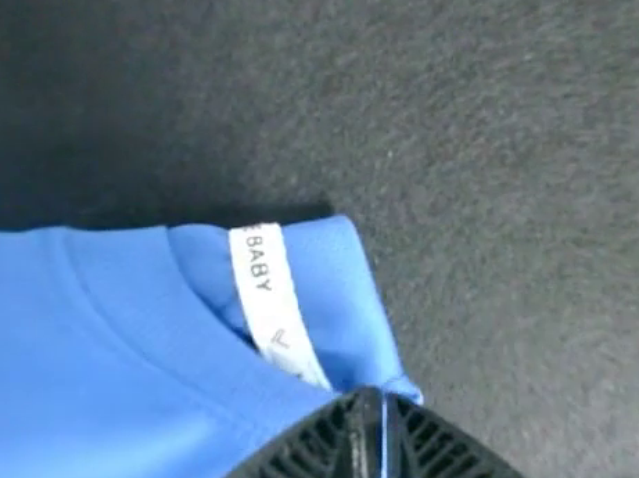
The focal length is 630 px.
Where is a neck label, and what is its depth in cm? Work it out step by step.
Location: (264, 295)
Endpoints: (247, 225), (295, 374)
Size in pixels = sqrt((295 - 247)^2 + (374 - 225)^2) = 157 px
Physical size: about 3.9 cm
Depth = focal length * physical size / size in pixels = 630 * 3.9 / 157 = 15.6 cm
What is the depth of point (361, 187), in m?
0.16
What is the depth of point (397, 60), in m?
0.15
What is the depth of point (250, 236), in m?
0.16
